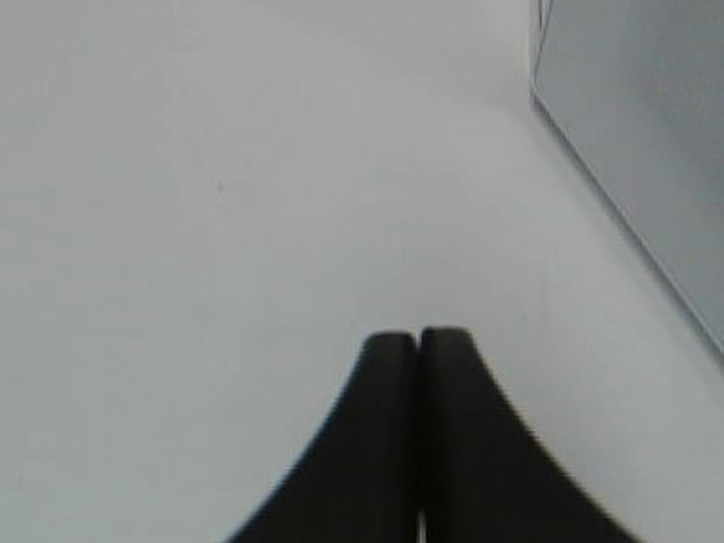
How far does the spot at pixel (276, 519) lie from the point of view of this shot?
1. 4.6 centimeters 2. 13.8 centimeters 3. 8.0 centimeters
3. 8.0 centimeters
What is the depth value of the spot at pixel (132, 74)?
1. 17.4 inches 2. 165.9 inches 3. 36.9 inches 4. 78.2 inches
1. 17.4 inches
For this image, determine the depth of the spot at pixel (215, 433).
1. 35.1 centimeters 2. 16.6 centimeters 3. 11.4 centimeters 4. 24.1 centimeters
1. 35.1 centimeters
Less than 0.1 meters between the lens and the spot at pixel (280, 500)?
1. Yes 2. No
1. Yes
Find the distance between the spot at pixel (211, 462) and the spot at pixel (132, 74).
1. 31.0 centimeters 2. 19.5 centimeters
2. 19.5 centimeters
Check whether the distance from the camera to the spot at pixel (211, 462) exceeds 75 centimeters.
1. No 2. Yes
1. No
